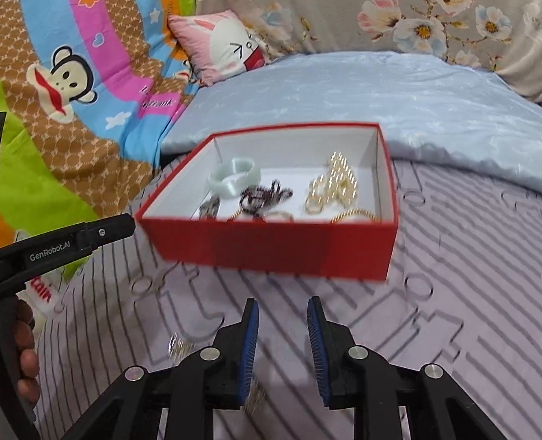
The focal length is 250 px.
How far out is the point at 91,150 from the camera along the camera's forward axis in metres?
0.394

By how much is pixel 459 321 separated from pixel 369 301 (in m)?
0.080

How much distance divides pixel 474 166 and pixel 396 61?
72.2cm

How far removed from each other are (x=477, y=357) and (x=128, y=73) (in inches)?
33.92

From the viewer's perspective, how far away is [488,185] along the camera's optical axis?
243 mm

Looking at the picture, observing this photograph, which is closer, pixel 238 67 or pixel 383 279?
pixel 383 279

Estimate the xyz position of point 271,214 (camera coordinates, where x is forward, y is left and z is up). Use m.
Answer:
(0.275, 0.000, 0.006)

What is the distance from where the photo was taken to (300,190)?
0.990 ft

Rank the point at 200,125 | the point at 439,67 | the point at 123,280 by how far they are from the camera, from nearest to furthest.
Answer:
the point at 123,280
the point at 200,125
the point at 439,67

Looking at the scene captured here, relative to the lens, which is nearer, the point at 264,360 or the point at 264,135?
the point at 264,360

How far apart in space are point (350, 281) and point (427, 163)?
22.6 centimetres

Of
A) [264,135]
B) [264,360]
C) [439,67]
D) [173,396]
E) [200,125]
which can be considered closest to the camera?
[173,396]

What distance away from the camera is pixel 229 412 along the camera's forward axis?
0.446ft

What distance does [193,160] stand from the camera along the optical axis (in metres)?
0.307

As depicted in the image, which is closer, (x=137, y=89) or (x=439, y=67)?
(x=137, y=89)

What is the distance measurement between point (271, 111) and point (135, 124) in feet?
1.033

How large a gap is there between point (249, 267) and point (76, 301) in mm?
236

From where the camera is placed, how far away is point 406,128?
0.308 metres

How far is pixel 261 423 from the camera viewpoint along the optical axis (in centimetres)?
12.7

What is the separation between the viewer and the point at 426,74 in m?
0.609

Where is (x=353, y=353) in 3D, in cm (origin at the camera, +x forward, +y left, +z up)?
(7.0, -2.7, -4.3)

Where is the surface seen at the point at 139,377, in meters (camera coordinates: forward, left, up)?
(0.059, 0.042, -0.047)

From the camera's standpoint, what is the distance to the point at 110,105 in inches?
18.43
